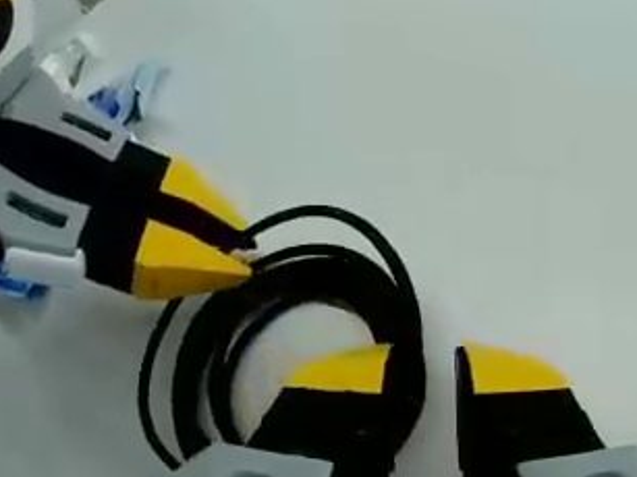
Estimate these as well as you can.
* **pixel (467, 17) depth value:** 24.3 centimeters.
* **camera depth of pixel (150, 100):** 33.3 centimeters.
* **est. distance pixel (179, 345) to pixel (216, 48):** 25.9 centimeters.
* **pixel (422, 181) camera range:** 18.5 centimeters.
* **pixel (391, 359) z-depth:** 10.2 centimeters.
